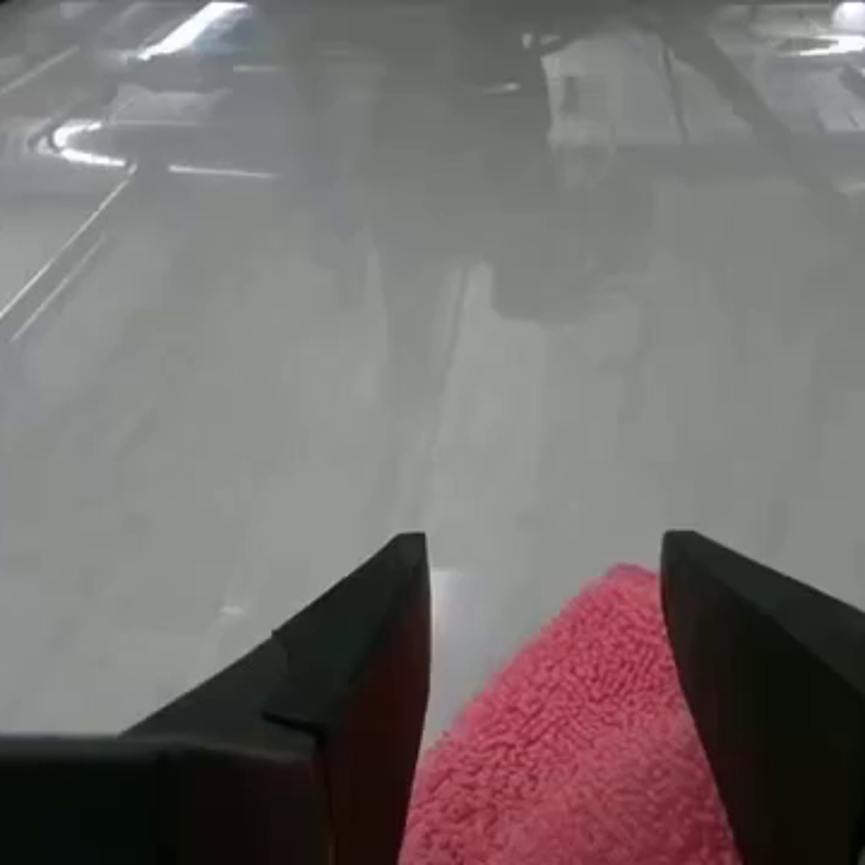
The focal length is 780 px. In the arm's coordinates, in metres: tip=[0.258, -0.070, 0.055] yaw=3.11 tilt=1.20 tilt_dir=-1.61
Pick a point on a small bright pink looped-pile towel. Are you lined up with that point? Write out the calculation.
Small bright pink looped-pile towel: at (563, 779)
Where the gripper would land if lowered vertically: (512, 777)
Gap right in the picture ≈ 0.009 m
Gap up in the picture ≈ -0.001 m
Picture right, in the arm's axes = (cos(yaw), sin(yaw)) = (cos(3.11), sin(3.11)) = (-1.000, 0.032)
Picture up, in the arm's axes = (-sin(yaw), cos(yaw)) = (-0.032, -1.000)
Move = gap right × picture right + gap up × picture up = 0.009 × (-1.000, 0.032) + (-0.001) × (-0.032, -1.000) = (-0.009, 0.001) m
New position = tip + move = (0.258, -0.070) + (-0.009, 0.001) = (0.249, -0.069) m
Length of the move = √((-0.009)² + 0.001²) = 0.009 m
Lined up (within 0.02 m)? 0.009 < 0.02, so yes
